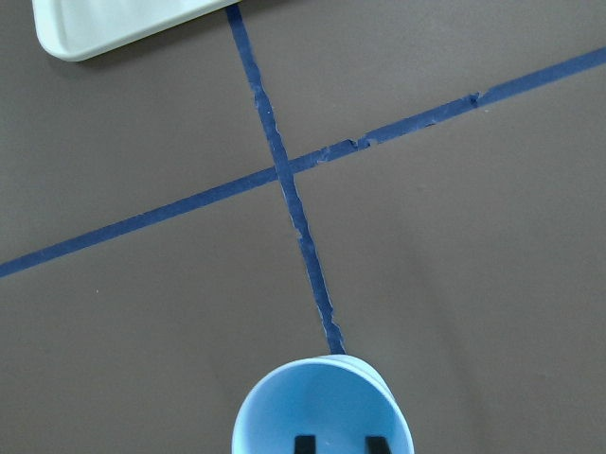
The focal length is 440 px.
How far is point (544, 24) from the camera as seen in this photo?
0.271 m

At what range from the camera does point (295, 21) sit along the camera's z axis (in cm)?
30.5

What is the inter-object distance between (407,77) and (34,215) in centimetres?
28.4

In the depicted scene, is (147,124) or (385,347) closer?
(385,347)

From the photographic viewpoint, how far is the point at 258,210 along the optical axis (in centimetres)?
29.0

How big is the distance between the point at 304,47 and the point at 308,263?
14.8cm

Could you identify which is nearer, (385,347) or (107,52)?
(385,347)

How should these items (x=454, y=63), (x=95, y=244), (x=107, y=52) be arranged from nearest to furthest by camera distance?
(x=454, y=63)
(x=95, y=244)
(x=107, y=52)

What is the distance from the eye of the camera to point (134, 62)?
32.5 centimetres

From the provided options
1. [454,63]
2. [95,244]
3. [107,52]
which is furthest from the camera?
[107,52]

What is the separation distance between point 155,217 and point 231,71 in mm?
115

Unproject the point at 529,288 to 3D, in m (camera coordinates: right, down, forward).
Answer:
(0.130, 0.037, 0.253)

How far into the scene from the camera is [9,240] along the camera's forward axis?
325 mm

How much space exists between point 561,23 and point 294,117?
0.175 metres

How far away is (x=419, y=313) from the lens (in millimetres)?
262

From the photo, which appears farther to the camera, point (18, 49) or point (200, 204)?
point (18, 49)

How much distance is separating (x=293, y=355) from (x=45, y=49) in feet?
0.947

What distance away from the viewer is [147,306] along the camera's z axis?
296 mm

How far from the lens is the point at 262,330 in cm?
27.9

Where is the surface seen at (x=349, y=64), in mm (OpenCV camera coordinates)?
(30, -108, 292)

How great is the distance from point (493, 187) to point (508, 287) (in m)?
0.060

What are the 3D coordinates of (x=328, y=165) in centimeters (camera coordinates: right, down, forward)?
(1.6, -3.9, 28.6)

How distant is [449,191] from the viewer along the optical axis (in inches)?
10.58
